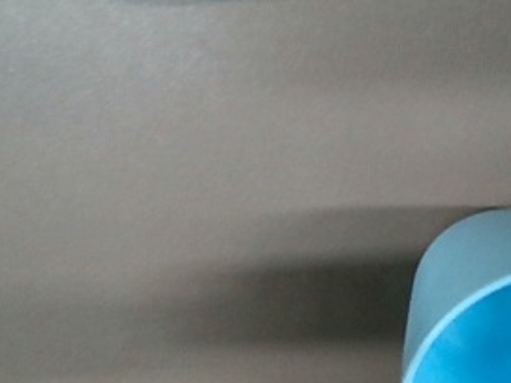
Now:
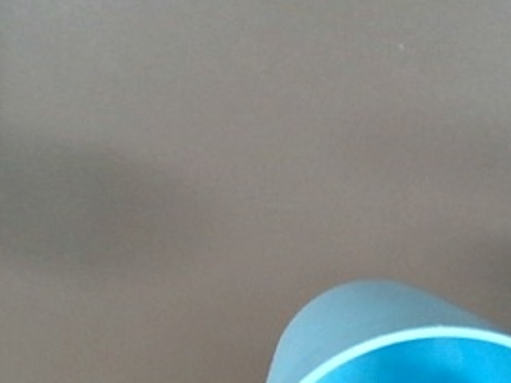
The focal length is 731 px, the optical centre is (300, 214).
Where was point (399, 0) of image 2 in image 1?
out of view
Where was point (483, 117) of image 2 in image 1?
out of view
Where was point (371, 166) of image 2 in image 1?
out of view
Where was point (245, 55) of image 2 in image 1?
out of view
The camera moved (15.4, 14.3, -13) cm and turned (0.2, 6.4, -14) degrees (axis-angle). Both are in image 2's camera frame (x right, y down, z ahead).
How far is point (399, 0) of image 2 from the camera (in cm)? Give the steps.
Same point in image 1: out of view, so can't triangulate
Depth by eye ≈ 37.8 cm
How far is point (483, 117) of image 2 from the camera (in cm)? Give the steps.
Same point in image 1: out of view, so can't triangulate
Depth by eye ≈ 39.4 cm
